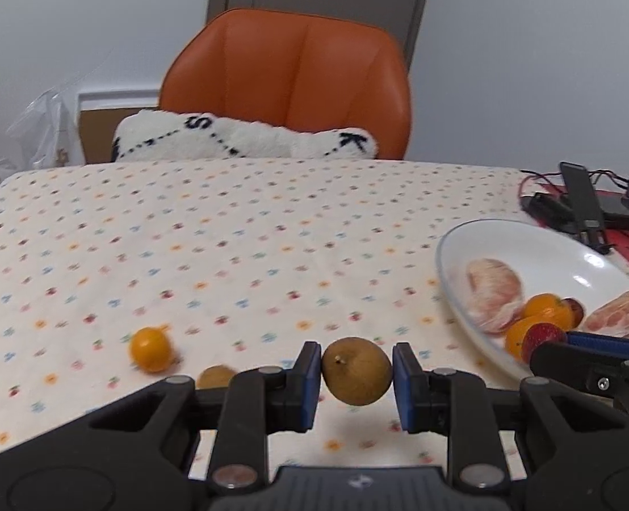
**Estimate depth: the fluffy cushion @ 251,140. Write numbers in words.**
seven hundred millimetres

**Give me the range from the camera to the surface at 411,248. Write numbers in words.**
three hundred sixty-five millimetres

**Figure out whether the surface at 91,168 or the surface at 456,101 is nearer the camera.**
the surface at 91,168

**Camera distance of the surface at 374,186? Write numbers in words.**
four hundred sixty millimetres

